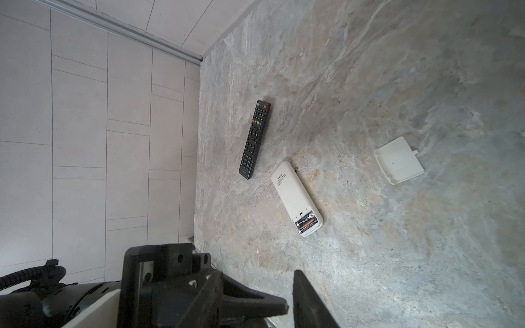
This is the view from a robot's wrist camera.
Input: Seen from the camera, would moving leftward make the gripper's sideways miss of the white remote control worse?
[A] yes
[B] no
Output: [A]
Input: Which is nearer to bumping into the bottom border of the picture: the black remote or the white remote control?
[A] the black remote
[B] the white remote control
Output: [B]
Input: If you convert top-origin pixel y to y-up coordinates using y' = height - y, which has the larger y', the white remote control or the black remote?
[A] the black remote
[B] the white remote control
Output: [A]
